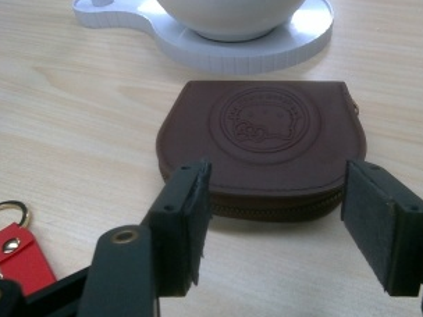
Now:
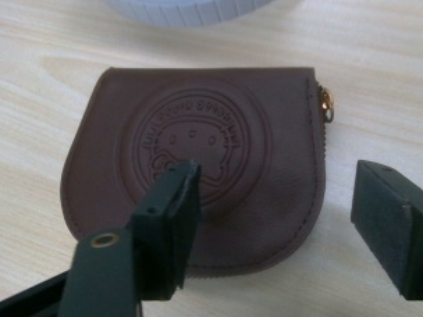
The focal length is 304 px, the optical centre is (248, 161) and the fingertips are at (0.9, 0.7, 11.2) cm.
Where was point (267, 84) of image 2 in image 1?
[312, 89]
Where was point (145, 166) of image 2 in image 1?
[230, 128]
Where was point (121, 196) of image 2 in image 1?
[212, 147]
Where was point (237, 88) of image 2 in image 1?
[294, 88]
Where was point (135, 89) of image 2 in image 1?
[216, 88]
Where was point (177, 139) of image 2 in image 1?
[254, 114]
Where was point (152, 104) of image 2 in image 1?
[231, 96]
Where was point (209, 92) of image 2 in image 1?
[274, 90]
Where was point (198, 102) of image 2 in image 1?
[267, 94]
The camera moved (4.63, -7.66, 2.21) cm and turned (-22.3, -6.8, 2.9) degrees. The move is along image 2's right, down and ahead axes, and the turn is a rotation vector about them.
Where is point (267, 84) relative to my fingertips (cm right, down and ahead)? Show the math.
In image 1: (312, 89)
Lens distortion: small
Corrected for the turn = (312, 89) rotated by (22.3, 6.8, -2.9) degrees = (361, -68)
Shift in y = -68 − 84 = -152 px
Pixels from centre = -68 − 161 = -229 px
Depth = (focal length × move down − pixels from centre × move ahead) / shift = (304 × (-7.66) − (-229) × 2.21) / (-152) = (-2328.64 − (-506.09)) / (-152) = -1822.55 / (-152) = 12.0 cm
Right of the camera = (x − centre x) × depth / focal length = (267 − 248) × 12.0 / 304 = 0.8 cm
Down from the camera = (y − centre y) × depth / focal length = (84 − 161) × 12.0 / 304 = -3.0 cm
Offset = (right, down, depth) − fingertips = (0.8, -3.0, 12.0) − (0.9, 0.7, 11.2) = (-0.1, -3.7, 0.8) cm
Between the fingers? no
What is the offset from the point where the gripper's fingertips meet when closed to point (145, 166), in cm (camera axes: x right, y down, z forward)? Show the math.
In image 1: (230, 128)
Lens distortion: small
Corrected for the turn = (230, 128) rotated by (22.3, 6.8, -2.9) degrees = (261, -4)
Shift in y = -4 − 166 = -170 px
Pixels from centre = -4 − 161 = -165 px
Depth = (focal length × move down − pixels from centre × move ahead) / shift = (304 × (-7.66) − (-165) × 2.21) / (-170) = (-2328.64 − (-364.65)) / (-170) = -1963.99 / (-170) = 11.6 cm
Right of the camera = (x − centre x) × depth / focal length = (145 − 248) × 11.6 / 304 = -3.9 cm
Down from the camera = (y − centre y) × depth / focal length = (166 − 161) × 11.6 / 304 = 0.2 cm
Offset = (right, down, depth) − fingertips = (-3.9, 0.2, 11.6) − (0.9, 0.7, 11.2) = (-4.8, -0.5, 0.4) cm
Between the fingers? maybe
